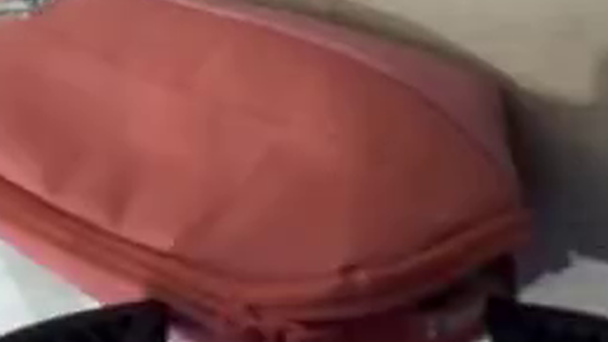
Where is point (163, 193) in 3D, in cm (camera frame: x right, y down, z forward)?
(-3.5, 0.6, 21.3)

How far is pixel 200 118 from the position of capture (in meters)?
0.22

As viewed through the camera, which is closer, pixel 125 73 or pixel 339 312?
pixel 339 312

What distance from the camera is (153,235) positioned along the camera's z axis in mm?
210

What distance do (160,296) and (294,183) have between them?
0.140 feet

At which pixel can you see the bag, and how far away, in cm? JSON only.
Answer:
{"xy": [214, 174], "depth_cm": 21.0}

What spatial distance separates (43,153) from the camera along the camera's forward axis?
0.23 meters

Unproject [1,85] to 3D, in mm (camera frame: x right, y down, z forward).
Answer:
(-87, -24, 252)

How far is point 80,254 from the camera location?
216mm

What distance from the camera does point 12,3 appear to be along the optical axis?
0.928 feet

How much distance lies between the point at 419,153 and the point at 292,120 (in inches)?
1.32

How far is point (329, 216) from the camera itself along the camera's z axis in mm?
188

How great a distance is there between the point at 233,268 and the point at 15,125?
8.9 centimetres

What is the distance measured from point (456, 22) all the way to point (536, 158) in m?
0.04

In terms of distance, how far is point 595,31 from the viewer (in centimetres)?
20.3

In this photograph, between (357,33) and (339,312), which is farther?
(357,33)

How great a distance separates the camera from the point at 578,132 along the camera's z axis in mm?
215

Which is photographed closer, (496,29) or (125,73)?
(496,29)
